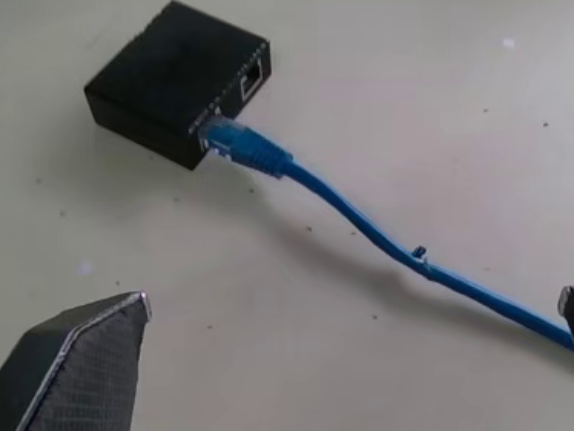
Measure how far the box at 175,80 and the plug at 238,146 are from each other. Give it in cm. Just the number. 3.4
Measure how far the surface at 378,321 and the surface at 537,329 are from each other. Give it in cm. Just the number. 4.9
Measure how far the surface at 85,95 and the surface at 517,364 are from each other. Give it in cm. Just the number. 18.3
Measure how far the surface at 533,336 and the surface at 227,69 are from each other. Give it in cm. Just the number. 13.9
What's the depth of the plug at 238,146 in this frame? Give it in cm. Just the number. 21.2
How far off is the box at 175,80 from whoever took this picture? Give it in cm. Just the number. 22.1
